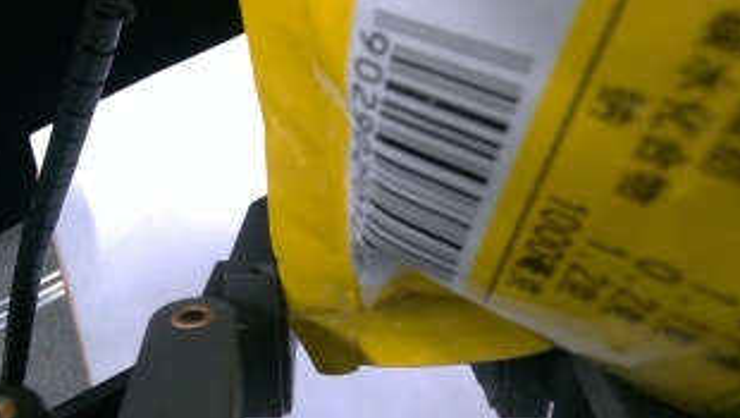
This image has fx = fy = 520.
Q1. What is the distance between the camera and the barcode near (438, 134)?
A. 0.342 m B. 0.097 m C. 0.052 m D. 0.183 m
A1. C

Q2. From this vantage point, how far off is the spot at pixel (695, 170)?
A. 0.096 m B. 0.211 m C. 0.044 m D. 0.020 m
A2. C

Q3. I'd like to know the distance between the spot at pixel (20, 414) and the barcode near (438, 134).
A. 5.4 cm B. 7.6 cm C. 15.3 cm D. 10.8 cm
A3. A

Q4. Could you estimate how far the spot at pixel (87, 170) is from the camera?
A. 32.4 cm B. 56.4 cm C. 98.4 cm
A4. A

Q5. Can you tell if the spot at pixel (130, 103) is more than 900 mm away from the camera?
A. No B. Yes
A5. A

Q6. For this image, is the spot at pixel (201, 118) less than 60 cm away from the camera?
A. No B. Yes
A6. B

